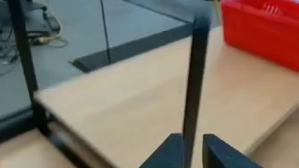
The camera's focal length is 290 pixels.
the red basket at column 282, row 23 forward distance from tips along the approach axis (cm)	28
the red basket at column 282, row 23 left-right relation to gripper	right
